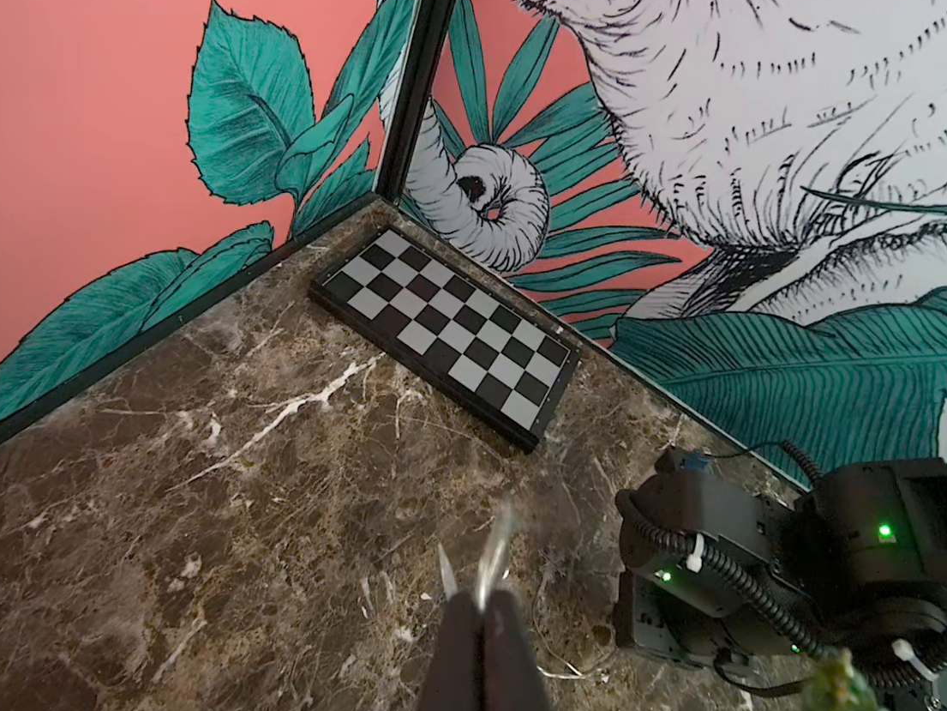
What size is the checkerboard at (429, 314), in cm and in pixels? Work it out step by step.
True size ≈ 27.4 cm
Opposite edges: (348, 257), (555, 404)
Apparent size = √((555 − 348)² + (404 − 257)²) = 254 px
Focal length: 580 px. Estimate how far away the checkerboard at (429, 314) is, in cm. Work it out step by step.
Depth = focal length × true size / apparent size = 580 × 27.4 / 254 = 62.6 cm
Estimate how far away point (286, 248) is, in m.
0.696
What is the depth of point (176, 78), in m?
0.452
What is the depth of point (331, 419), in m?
0.541
